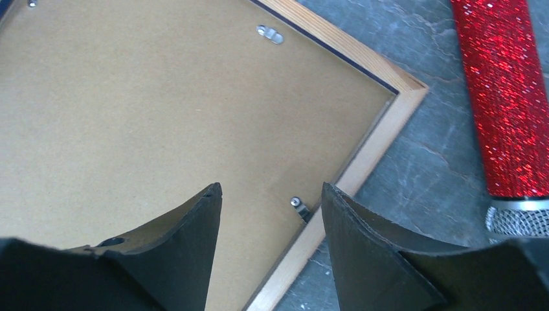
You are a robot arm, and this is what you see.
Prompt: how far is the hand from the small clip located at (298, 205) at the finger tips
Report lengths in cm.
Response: 6.8 cm

